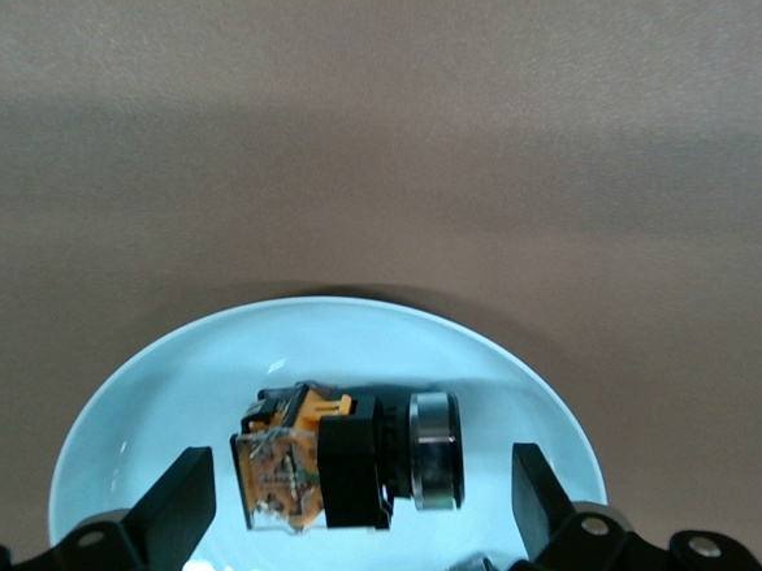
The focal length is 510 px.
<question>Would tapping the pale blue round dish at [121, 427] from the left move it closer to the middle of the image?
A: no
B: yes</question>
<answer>B: yes</answer>
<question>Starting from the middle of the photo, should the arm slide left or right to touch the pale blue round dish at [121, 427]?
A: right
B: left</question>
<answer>B: left</answer>
